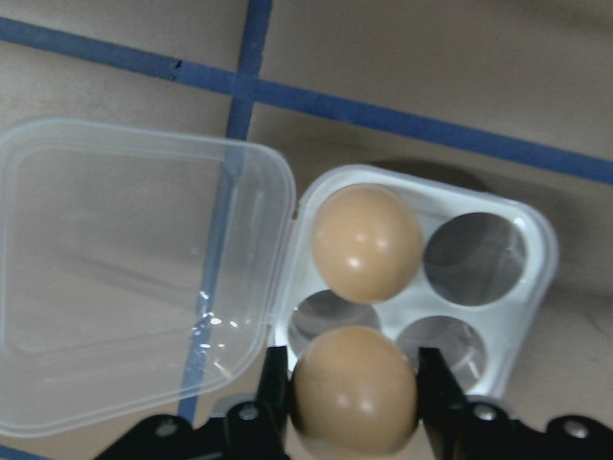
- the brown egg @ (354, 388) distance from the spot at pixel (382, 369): 1.0 centimetres
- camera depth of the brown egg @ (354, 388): 12.6 centimetres
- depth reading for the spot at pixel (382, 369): 13.0 centimetres
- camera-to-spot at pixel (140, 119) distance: 21.9 centimetres
